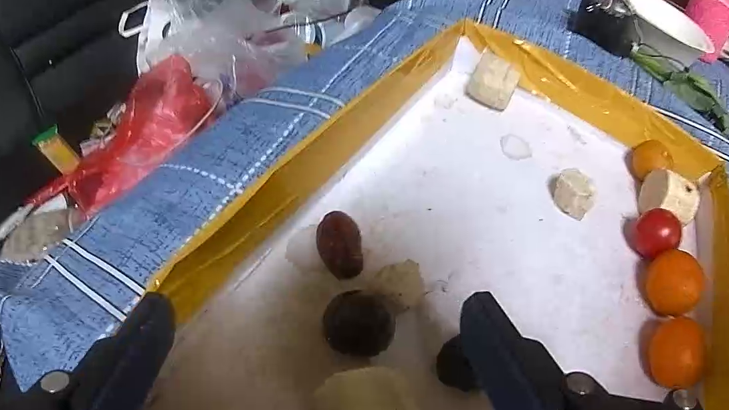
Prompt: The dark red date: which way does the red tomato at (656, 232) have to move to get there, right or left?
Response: left

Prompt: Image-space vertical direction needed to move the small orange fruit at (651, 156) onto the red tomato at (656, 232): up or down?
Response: down

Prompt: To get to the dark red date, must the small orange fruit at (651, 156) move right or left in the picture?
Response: left

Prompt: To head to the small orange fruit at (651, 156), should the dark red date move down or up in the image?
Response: up

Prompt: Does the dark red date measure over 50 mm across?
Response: nope

